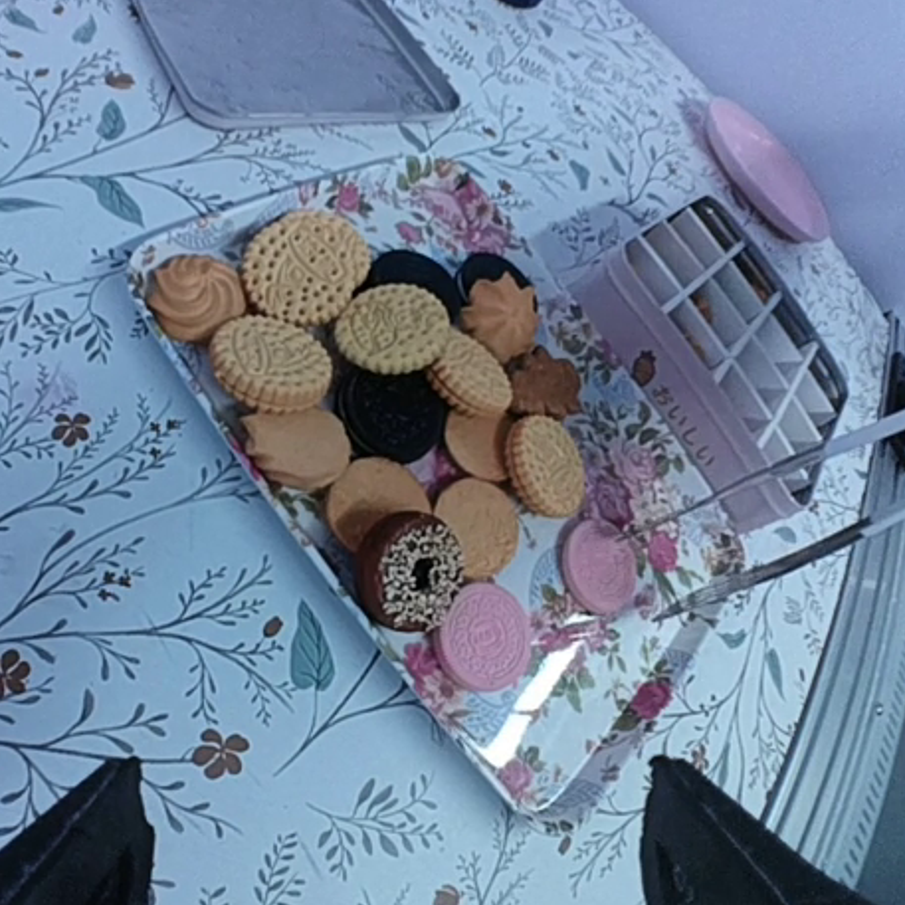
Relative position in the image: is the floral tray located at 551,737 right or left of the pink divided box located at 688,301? Left
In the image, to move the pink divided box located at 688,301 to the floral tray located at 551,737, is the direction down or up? Down
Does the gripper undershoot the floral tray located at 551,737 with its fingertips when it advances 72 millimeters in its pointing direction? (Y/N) Y
